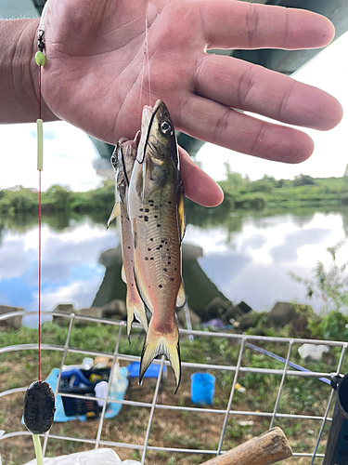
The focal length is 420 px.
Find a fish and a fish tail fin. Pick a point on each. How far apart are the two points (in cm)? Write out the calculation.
Fish: at (159, 234), depth ≈ 23.9 cm
Fish tail fin: at (161, 349), depth ≈ 24.2 cm
Difference across the image ≈ 6.5 cm
Depth difference = 24.2 − 23.9 = 0.3 cm
Total distance = √(difference across the image² + depth difference²) = √(6.5² + 0.3²) = 6.5 cm
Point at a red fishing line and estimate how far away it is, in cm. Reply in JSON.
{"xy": [40, 245], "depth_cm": 30.4}
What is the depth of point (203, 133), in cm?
28.2
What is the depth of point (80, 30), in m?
0.287
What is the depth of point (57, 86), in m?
0.300
